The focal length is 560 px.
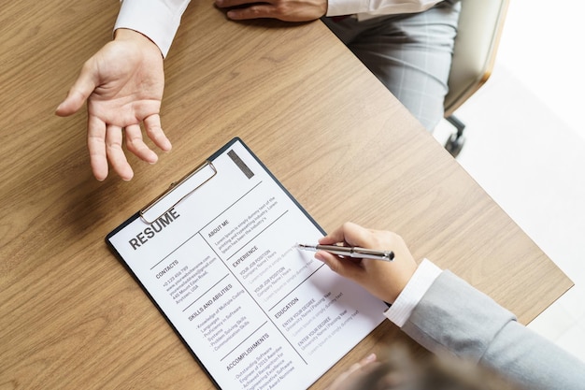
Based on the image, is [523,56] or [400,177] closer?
[400,177]

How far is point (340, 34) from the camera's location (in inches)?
51.1

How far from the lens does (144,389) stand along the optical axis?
82cm

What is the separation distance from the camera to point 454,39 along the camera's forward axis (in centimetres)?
125

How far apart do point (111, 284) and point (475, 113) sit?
1385 mm

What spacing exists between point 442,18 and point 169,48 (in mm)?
606

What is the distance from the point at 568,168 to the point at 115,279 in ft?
4.98

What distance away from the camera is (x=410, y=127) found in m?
0.93

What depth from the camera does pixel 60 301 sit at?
850 millimetres

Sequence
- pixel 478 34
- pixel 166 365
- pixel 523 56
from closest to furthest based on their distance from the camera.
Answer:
pixel 166 365 < pixel 478 34 < pixel 523 56

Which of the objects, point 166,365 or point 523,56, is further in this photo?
point 523,56

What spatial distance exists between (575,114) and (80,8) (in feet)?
5.15

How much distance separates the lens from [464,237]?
893 millimetres

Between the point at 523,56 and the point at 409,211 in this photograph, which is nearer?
the point at 409,211

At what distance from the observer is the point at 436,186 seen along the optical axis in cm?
91

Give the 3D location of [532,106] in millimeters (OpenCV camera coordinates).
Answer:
(789, -292, 1853)

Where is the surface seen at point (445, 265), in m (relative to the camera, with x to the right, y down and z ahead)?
(0.24, 0.11, 0.88)

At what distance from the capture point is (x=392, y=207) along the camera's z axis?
0.90m

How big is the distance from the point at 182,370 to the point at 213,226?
0.22 metres

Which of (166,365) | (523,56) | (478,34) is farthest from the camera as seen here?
(523,56)

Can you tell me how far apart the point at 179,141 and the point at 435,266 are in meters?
0.46

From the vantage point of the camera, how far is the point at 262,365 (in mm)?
829

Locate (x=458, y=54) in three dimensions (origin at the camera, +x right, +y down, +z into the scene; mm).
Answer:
(364, -307, 1234)
